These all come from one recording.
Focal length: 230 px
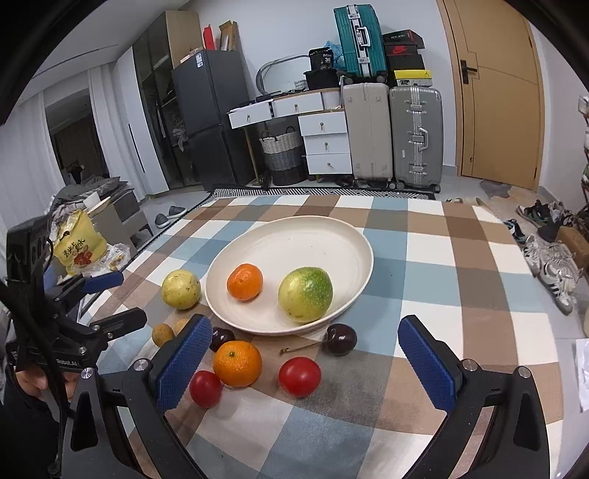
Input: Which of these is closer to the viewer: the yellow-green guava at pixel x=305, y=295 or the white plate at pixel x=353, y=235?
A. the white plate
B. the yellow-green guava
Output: B.
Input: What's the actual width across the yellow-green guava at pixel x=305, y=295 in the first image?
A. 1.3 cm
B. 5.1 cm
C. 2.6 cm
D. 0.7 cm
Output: B.
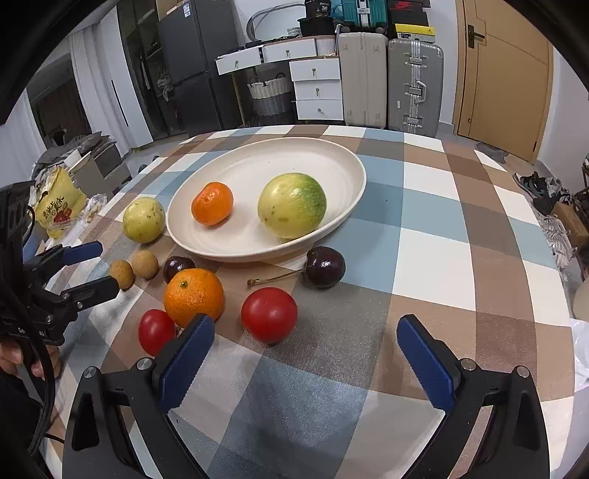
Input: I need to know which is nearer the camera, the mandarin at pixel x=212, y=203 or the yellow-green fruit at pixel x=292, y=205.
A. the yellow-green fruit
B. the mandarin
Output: A.
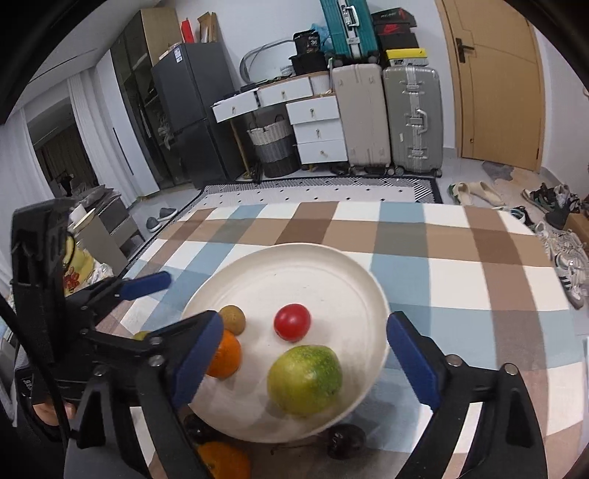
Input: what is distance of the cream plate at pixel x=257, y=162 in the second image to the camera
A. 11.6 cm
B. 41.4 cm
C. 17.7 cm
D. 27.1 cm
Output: D.
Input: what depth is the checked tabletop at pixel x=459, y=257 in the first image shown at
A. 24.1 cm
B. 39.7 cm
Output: A.
